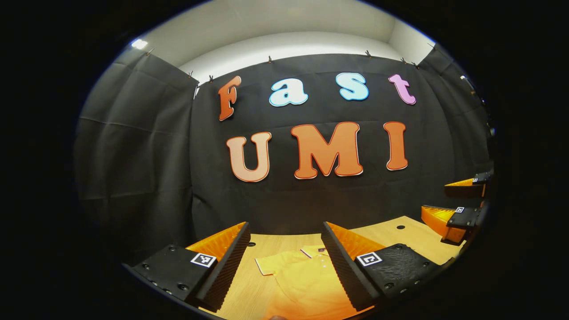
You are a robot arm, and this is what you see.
What depth would a depth sensor at the camera report for pixel 376,190? approx. 67.6 centimetres
For this image, determine the depth of pixel 322,218. approx. 75.7 centimetres
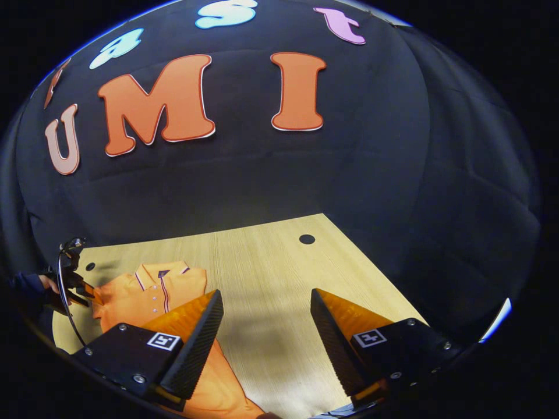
What depth would a depth sensor at the camera report for pixel 271,251? approx. 55.9 centimetres
For this image, determine the depth of pixel 337,325. approx. 8.8 centimetres
